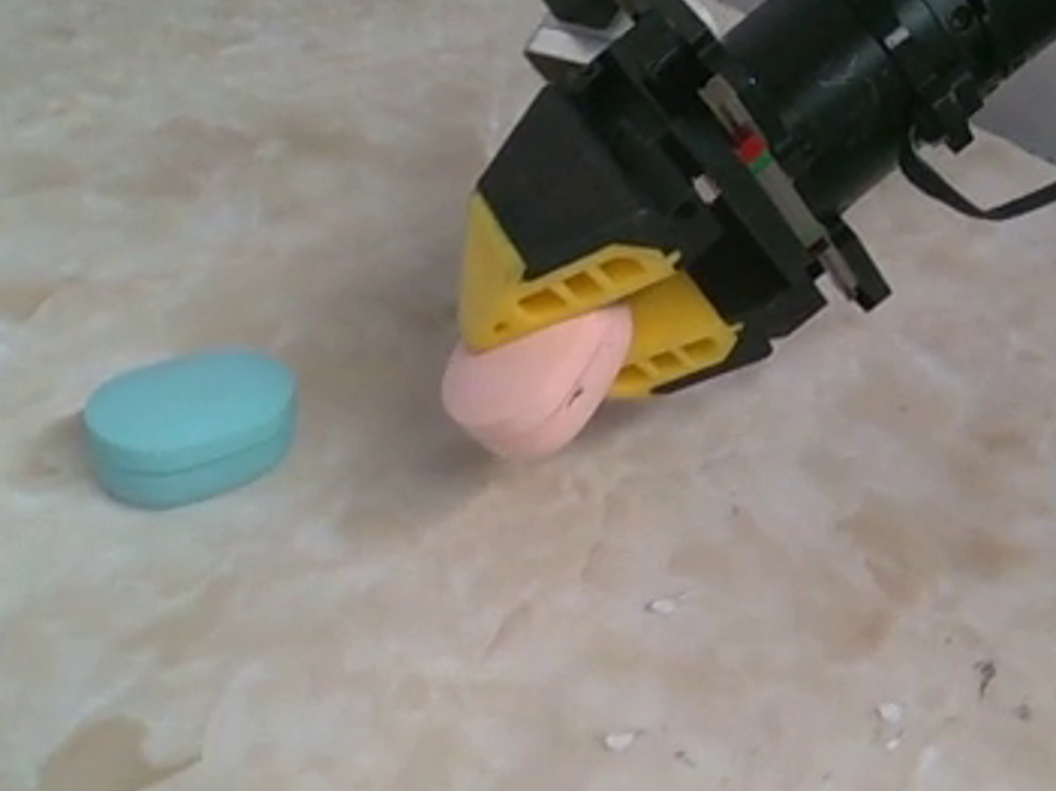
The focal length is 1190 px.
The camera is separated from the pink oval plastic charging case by 12 inches.
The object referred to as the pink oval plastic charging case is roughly 2 inches long.
